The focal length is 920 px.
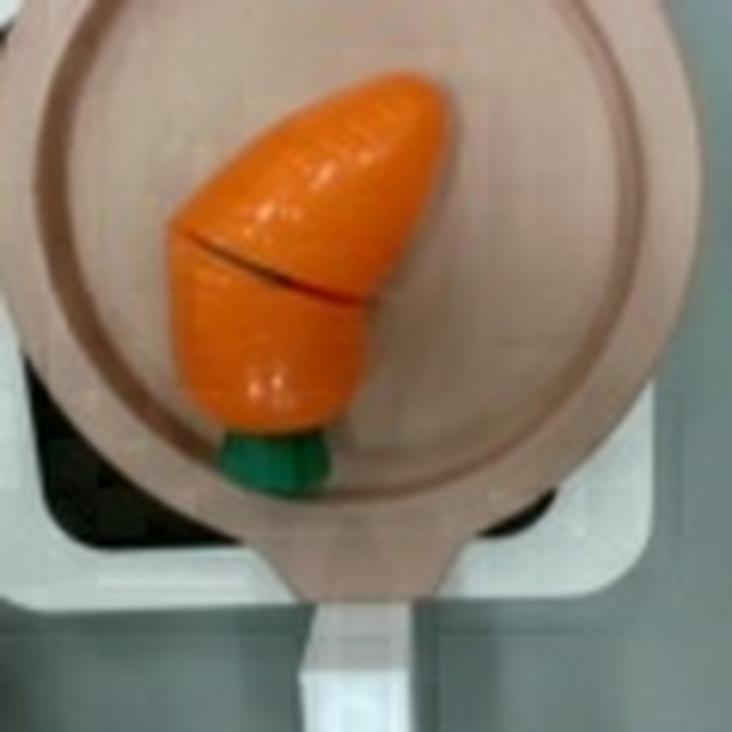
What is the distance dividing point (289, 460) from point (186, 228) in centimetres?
4.4

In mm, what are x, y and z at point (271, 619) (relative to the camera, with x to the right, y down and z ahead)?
(-33, 60, 247)

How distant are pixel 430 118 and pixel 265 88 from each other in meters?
0.037

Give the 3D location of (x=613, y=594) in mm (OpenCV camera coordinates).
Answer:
(56, 52, 241)

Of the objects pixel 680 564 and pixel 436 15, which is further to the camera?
pixel 680 564

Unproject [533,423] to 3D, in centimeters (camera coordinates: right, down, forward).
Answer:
(2.7, 0.6, 18.1)

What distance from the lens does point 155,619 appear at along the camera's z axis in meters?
0.249

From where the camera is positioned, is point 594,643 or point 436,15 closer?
point 436,15

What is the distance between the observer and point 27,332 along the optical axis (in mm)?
177

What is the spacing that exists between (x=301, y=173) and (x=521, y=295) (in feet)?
0.176

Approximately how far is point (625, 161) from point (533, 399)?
0.157ft

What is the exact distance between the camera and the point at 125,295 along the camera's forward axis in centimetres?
18.4

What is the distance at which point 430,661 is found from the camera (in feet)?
0.819

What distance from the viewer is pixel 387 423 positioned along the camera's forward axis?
0.617 ft

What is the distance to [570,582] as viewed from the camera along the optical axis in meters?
0.204

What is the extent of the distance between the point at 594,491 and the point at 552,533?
13 millimetres

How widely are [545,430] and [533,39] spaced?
2.82 inches

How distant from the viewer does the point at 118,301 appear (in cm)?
18.5

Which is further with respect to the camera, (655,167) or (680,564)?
(680,564)

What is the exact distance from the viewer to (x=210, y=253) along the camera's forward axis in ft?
0.486

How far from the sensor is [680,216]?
167 mm
